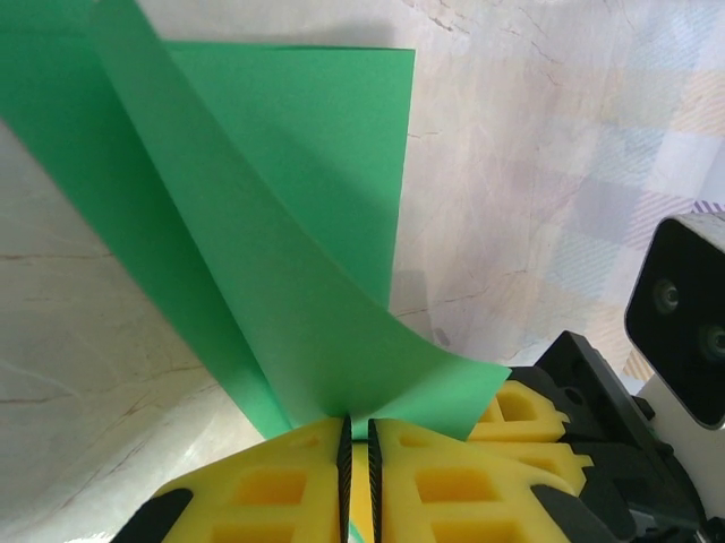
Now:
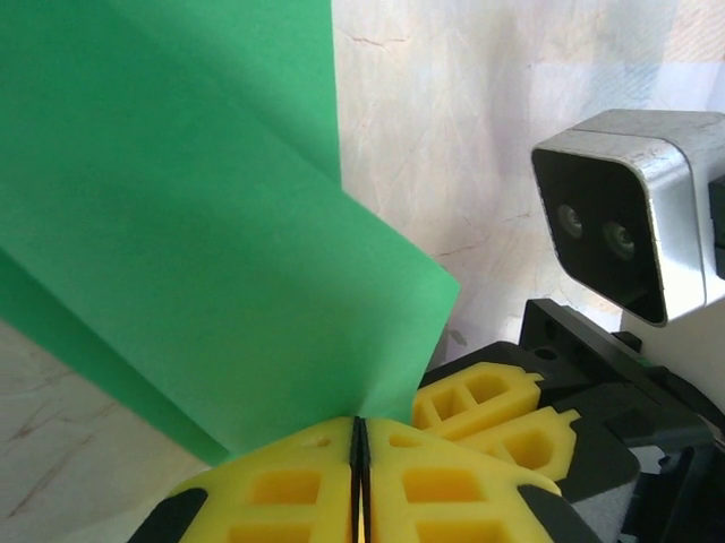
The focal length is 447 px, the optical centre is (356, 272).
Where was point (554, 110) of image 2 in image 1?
[557, 183]
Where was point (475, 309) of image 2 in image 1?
[469, 349]
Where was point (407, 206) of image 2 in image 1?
[422, 260]
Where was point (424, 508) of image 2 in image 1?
on the gripper
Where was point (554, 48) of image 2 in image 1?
[561, 133]
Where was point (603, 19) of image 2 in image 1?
[607, 109]
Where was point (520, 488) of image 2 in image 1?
on the gripper
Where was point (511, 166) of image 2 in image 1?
[513, 230]
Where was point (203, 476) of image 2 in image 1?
on the gripper
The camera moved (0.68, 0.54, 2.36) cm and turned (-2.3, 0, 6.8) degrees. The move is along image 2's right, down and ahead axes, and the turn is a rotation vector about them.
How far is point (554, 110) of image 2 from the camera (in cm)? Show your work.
Same point in image 1: (557, 183)
Lens distortion: small
With the camera's turn undone = (557, 183) rotated by (2.3, 0, -6.8) degrees = (546, 141)
Parallax in y = 141 - 110 = 31 px
Pixels from centre = 141 - 272 = -131 px
Depth = (focal length × move down - pixels from centre × move ahead) / parallax = (447 × 0.54 - (-131) × 2.36) / 31 = (241.38 - (-309.16)) / 31 = 550.54 / 31 = 17.8 cm
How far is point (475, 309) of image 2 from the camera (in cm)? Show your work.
Same point in image 1: (469, 349)
Lens distortion: small
With the camera's turn undone = (469, 349) rotated by (2.3, 0, -6.8) degrees = (476, 317)
Parallax in y = 317 - 309 = 8 px, too small to triangulate
Depth by eye ≈ 16.6 cm
